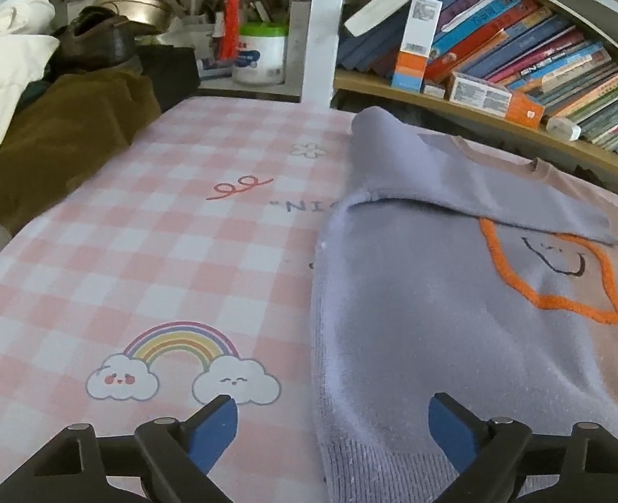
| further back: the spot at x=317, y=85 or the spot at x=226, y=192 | the spot at x=317, y=85 |
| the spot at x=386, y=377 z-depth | 0.195 m |
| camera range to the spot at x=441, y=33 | 0.500 m |
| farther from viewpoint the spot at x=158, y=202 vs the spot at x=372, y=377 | the spot at x=158, y=202 |
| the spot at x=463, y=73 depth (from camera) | 0.529 m |
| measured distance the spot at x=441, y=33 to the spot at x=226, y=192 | 0.418 m |
